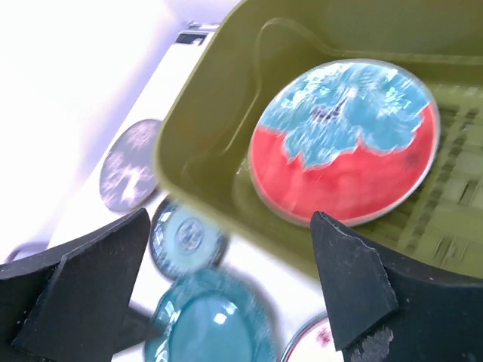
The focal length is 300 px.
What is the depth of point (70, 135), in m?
0.69
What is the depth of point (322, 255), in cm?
13.1
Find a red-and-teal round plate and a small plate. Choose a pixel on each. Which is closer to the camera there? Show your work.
Red-and-teal round plate: pixel (344, 143), depth ≈ 35.7 cm
Small plate: pixel (213, 320), depth ≈ 40.1 cm
Compare the depths: 35.7 < 40.1
Closer to the camera: red-and-teal round plate
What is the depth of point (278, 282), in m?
0.37
